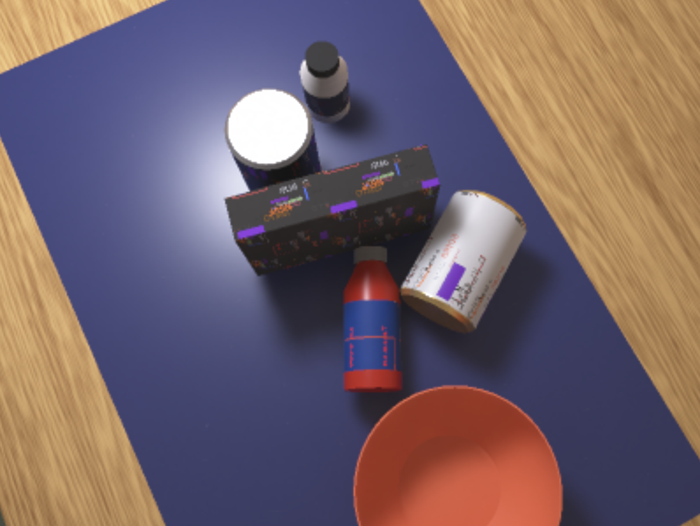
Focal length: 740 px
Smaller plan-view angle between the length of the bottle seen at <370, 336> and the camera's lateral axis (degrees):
89
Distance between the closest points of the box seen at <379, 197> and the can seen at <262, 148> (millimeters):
18
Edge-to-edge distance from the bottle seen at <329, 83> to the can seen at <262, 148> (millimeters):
29
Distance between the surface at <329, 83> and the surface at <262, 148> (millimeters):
103
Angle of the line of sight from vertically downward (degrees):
15
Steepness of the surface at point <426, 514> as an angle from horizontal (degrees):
0
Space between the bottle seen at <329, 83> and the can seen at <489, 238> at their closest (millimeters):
141
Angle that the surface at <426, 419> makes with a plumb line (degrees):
44
